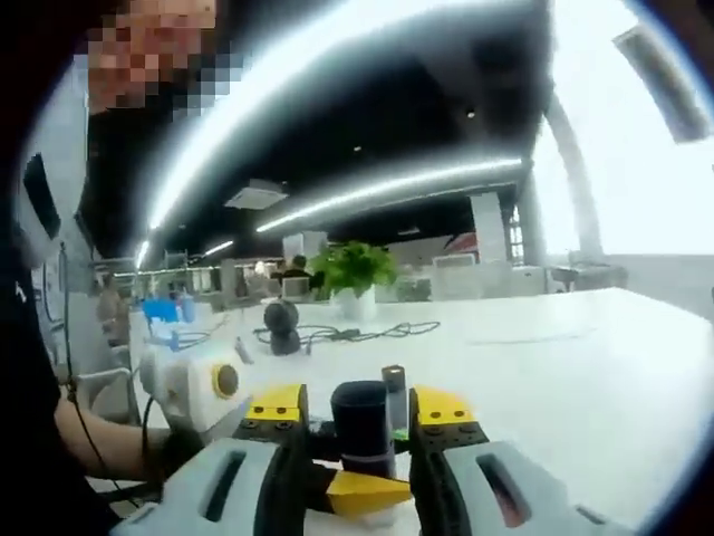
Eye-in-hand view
**Question:** how far away is the surface at (x=444, y=242) from the camera in this shot
(in feet) Roughly is fine.
**Answer:** 15

**Question:** How far is the surface at (x=344, y=325) from where the picture was taken? (in feet) Roughly is fine.
**Answer:** 3

**Question:** I'm wondering how far the surface at (x=200, y=122) is from the surface at (x=344, y=325). (in feet) Roughly is fine.
**Answer:** 8

**Question:** What is the distance between the camera and the surface at (x=277, y=131)? (in feet) Roughly is fine.
**Answer:** 7

**Question:** the depth at the surface at (x=281, y=143)? (in feet) Roughly is fine.
**Answer:** 8

**Question:** How far is the surface at (x=470, y=109) from the surface at (x=281, y=143)? (in feet) Roughly is fine.
**Answer:** 7

